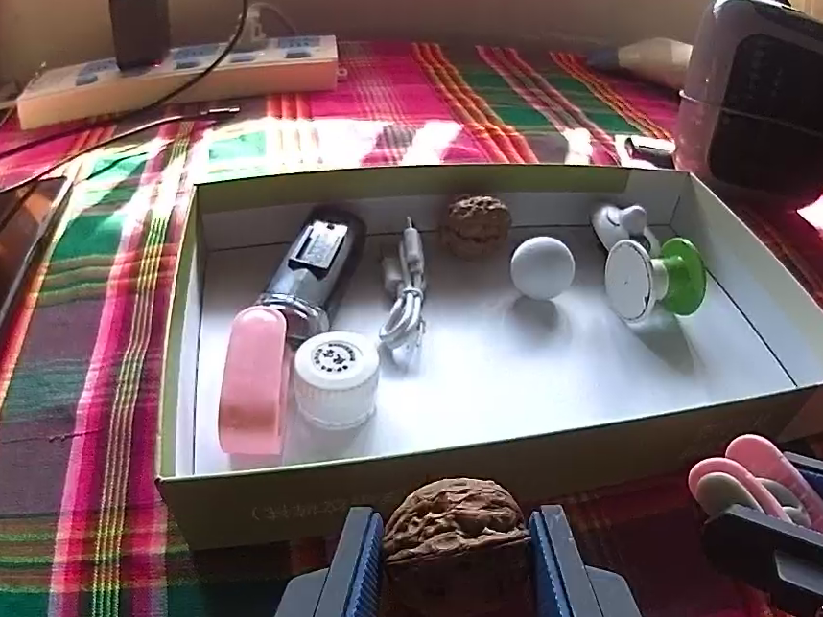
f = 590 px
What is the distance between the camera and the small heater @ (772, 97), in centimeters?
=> 28.1 cm
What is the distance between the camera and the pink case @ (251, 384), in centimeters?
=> 16.3 cm
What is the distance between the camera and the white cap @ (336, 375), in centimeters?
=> 17.5 cm
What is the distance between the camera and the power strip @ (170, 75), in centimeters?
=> 34.4 cm
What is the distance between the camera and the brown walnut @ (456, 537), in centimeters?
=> 10.7 cm
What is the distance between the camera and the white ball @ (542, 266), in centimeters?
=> 22.8 cm
